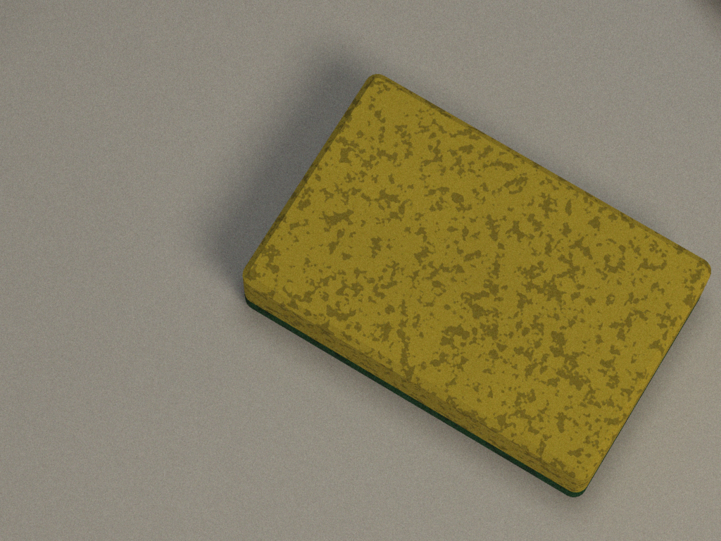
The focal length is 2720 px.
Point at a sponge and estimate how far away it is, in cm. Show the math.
Position in the image: (474, 284)
Edges: (302, 179), (648, 385)
Apparent size = √((648 − 302)² + (385 − 179)²) = 403 px
True size ≈ 11.4 cm
Depth = focal length × true size / apparent size = 2720 × 11.4 / 403 = 76.9 cm
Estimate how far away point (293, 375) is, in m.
0.79
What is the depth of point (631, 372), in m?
0.76
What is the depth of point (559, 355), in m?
0.77
